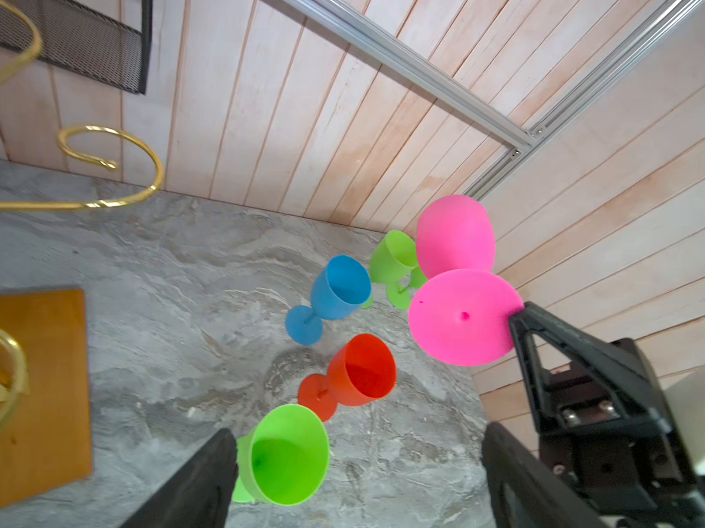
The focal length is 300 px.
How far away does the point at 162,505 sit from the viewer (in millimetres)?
64

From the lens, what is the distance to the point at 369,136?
2.036 ft

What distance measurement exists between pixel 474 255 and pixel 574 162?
58.2cm

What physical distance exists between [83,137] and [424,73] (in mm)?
553

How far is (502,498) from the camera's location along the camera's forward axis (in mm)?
80

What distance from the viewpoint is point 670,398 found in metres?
0.173

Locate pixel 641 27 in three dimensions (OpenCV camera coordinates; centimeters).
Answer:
(53.6, -41.0, 54.9)

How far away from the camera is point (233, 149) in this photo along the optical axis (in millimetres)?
563

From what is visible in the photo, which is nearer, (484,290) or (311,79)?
(484,290)

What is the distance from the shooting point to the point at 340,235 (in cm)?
75.2

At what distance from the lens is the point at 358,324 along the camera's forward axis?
0.635m

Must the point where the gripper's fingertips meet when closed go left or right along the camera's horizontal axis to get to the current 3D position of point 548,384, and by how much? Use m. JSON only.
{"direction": "right", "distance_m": 0.135}

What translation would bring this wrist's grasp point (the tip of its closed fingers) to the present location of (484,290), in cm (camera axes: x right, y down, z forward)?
(8.5, -3.7, 9.7)

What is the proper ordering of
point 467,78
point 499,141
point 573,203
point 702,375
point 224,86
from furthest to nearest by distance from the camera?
point 499,141, point 573,203, point 467,78, point 224,86, point 702,375

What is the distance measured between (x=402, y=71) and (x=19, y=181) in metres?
0.597

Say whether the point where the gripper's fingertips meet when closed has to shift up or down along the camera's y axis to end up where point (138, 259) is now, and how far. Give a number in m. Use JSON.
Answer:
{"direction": "up", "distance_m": 0.059}

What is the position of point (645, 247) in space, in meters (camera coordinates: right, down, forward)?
(0.555, -0.029, 0.547)

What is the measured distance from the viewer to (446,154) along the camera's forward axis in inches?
28.15

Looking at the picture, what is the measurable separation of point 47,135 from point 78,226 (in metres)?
0.138

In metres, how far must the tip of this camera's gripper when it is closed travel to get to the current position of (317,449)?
0.274

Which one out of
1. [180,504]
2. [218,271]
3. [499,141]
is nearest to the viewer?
[180,504]

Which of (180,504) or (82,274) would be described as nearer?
(180,504)

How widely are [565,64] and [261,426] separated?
0.791m

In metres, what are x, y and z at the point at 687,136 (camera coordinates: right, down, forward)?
(0.592, -0.210, 0.515)

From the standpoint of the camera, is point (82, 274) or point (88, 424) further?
point (82, 274)

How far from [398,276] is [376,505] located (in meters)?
0.359

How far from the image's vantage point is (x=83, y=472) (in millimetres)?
315
